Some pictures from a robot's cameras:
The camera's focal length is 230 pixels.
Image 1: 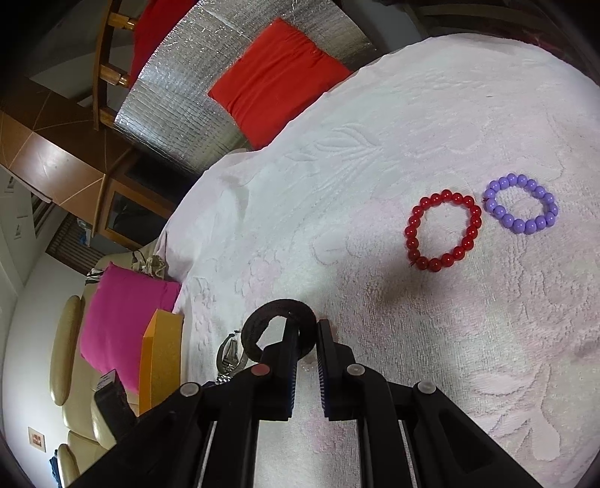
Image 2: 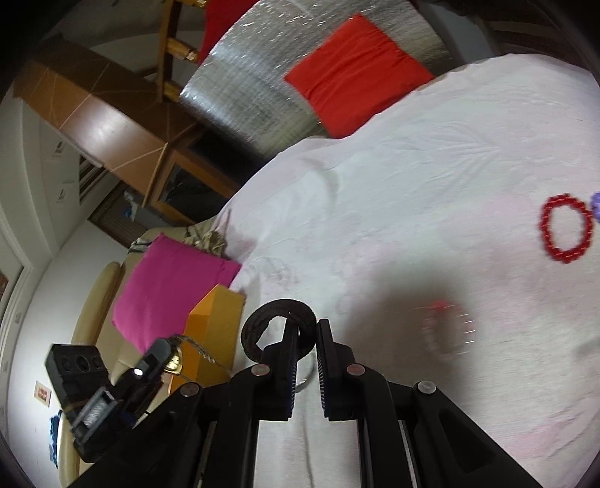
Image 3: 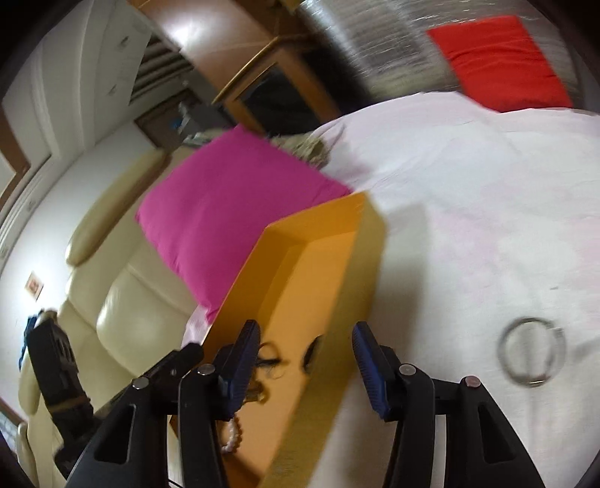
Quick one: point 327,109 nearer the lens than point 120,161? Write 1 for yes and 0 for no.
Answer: 1
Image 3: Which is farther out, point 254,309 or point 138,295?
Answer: Point 138,295
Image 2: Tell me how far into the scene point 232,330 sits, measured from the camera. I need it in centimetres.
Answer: 39.6 centimeters
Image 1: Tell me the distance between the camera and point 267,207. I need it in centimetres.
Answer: 35.3 centimeters
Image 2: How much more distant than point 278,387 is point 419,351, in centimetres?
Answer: 8.0 centimeters
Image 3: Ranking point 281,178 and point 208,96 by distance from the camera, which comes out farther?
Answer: Point 208,96
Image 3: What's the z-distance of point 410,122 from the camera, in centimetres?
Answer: 39.2 centimeters
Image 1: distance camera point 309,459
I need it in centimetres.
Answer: 13.9 centimeters
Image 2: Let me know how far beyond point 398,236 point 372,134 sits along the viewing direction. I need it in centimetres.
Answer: 18.7 centimeters
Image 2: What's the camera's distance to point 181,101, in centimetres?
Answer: 74.1 centimeters
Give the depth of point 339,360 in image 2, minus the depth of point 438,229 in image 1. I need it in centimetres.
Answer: -5.9 centimeters
